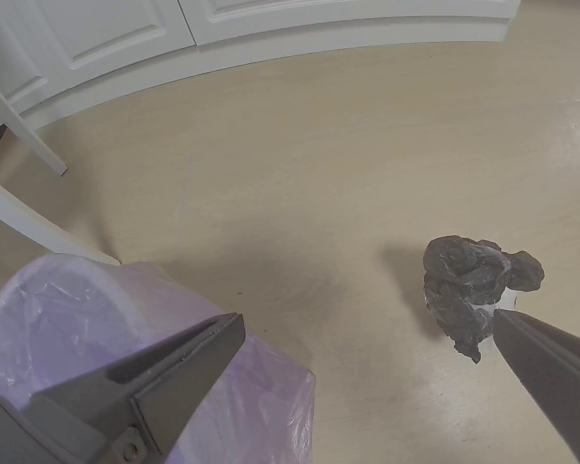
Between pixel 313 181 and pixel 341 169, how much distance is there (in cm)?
4.9

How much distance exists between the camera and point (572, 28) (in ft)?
1.487

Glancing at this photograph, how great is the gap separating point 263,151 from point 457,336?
0.405 meters

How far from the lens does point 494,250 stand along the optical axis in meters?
0.181

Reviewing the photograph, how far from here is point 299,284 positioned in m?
0.375

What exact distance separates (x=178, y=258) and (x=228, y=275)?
9.2 centimetres

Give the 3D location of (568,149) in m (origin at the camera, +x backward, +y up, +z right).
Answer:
(-0.331, 0.140, 0.529)

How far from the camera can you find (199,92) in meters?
0.592

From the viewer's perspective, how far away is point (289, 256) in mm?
393

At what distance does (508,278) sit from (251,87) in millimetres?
590

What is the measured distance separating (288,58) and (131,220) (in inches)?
19.23

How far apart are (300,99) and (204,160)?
0.221m

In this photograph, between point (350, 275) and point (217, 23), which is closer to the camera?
point (350, 275)

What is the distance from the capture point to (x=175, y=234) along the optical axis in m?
0.451

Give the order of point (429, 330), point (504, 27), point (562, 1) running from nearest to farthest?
point (429, 330) → point (504, 27) → point (562, 1)

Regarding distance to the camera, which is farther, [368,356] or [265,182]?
[265,182]

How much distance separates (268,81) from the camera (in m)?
0.556

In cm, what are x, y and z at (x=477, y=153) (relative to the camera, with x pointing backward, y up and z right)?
(-37.9, 12.7, 31.8)

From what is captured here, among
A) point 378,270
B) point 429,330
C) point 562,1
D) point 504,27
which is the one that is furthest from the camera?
point 562,1

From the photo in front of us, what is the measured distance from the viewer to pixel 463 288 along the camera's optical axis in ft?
0.681

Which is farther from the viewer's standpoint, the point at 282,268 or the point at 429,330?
the point at 282,268

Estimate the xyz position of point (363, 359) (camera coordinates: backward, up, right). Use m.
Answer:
(-0.320, -0.160, 0.083)

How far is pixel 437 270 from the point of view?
206mm
